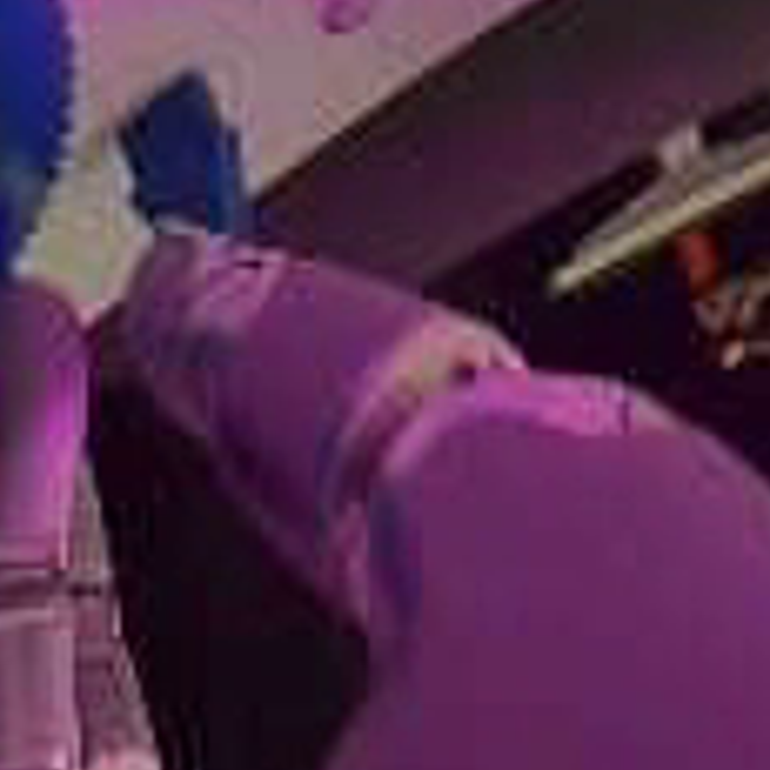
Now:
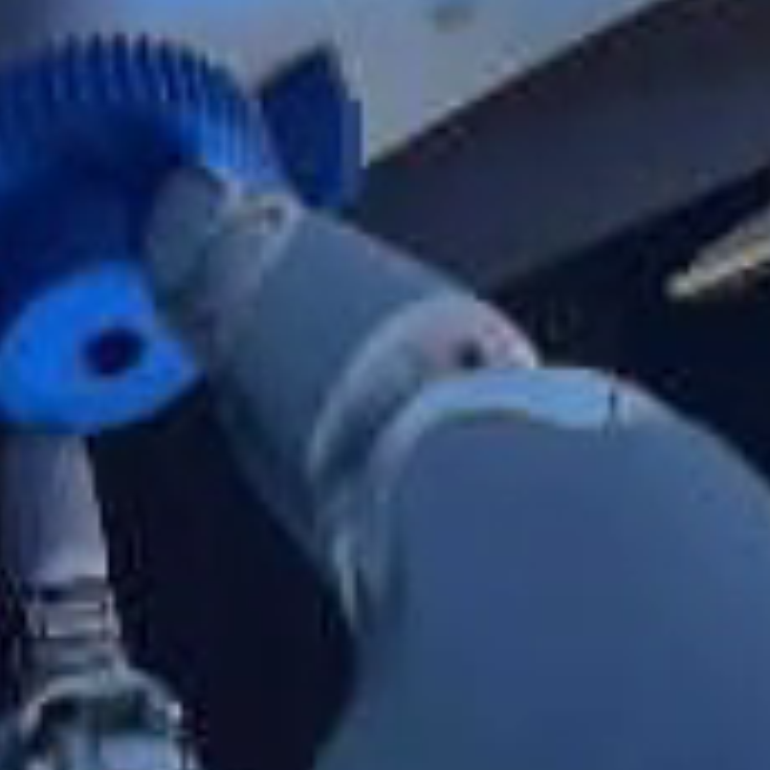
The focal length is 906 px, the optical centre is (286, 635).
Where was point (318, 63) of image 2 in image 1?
[185, 87]
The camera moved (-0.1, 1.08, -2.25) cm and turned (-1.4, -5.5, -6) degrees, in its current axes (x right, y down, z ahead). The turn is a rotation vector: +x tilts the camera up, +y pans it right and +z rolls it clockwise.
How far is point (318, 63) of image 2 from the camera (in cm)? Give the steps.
Match in image 1: (185, 87)
Lens distortion: too large to triangulate
Depth ≈ 16.8 cm
